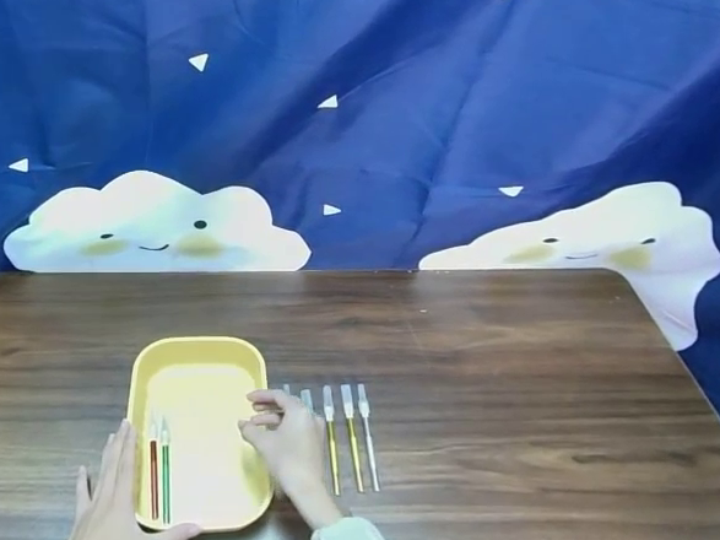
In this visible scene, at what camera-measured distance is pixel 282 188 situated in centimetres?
79.2

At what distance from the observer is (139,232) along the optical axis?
2.687 ft

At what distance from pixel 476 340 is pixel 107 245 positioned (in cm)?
55.8

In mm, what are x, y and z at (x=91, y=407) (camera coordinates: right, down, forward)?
(-354, 206, 749)

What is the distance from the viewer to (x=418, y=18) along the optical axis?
0.608 metres

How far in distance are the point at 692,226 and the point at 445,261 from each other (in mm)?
320

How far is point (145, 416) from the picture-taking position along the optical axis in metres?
0.749

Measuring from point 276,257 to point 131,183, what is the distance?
270 mm

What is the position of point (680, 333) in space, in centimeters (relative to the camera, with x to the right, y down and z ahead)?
(43.0, 9.1, 94.9)

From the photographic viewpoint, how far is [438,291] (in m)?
0.972

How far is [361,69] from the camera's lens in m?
0.652

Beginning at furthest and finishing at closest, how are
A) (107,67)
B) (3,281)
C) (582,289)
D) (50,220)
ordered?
1. (582,289)
2. (3,281)
3. (50,220)
4. (107,67)

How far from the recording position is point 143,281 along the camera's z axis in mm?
935

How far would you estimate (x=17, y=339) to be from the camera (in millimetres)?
793

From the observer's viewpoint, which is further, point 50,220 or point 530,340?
point 530,340

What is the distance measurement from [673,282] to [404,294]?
0.377 meters

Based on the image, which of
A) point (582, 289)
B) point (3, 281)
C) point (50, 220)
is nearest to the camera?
point (50, 220)

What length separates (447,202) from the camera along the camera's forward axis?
2.644ft

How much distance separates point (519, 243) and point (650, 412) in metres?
0.280

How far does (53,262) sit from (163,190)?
263 mm

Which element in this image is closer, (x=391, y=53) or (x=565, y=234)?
(x=391, y=53)

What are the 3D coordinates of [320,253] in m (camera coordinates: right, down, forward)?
(-0.060, -0.028, 0.920)

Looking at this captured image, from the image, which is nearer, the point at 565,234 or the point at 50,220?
the point at 50,220
